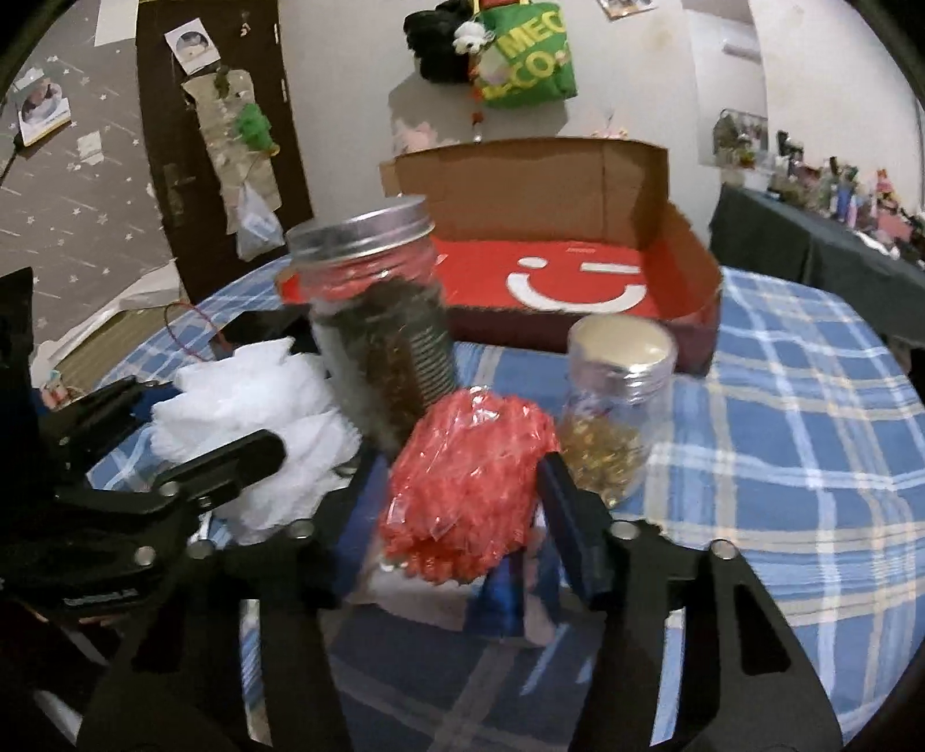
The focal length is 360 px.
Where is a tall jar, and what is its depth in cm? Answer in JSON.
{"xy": [370, 288], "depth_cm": 11.6}
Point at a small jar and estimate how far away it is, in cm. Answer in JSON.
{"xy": [621, 358], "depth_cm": 10.8}
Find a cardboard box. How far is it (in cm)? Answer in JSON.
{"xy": [550, 231], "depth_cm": 42.8}
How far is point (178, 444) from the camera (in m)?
0.106
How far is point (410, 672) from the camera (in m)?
0.096
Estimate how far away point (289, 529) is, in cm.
7.3
